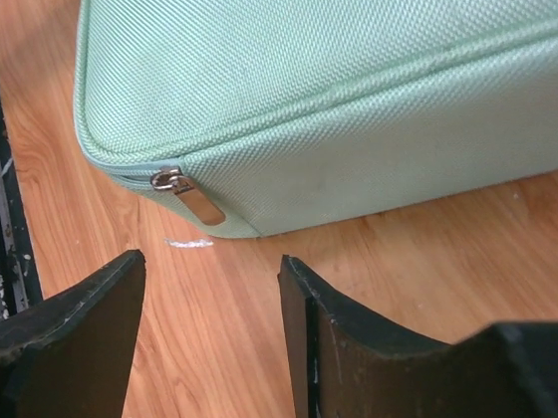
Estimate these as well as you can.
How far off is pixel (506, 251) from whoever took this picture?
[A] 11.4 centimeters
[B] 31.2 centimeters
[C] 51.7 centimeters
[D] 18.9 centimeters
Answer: [D] 18.9 centimeters
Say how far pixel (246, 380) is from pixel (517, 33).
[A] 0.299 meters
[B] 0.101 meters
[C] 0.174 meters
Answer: [C] 0.174 meters
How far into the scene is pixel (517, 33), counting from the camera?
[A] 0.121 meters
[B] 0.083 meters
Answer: [A] 0.121 meters
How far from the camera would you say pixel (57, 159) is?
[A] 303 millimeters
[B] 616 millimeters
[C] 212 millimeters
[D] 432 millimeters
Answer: [A] 303 millimeters
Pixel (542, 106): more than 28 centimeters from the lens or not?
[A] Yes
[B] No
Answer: [B] No
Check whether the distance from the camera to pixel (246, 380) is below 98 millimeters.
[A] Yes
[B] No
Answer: [B] No
